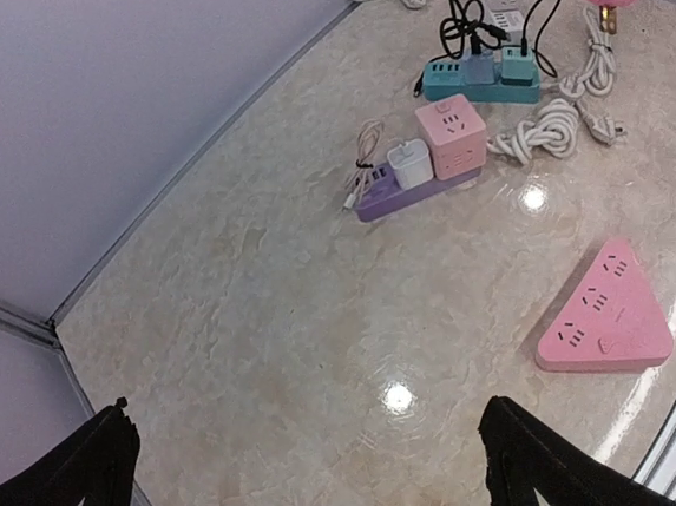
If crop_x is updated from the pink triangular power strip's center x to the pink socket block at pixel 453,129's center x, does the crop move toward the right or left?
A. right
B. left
B
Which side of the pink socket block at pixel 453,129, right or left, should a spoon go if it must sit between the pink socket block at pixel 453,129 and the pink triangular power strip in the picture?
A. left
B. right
B
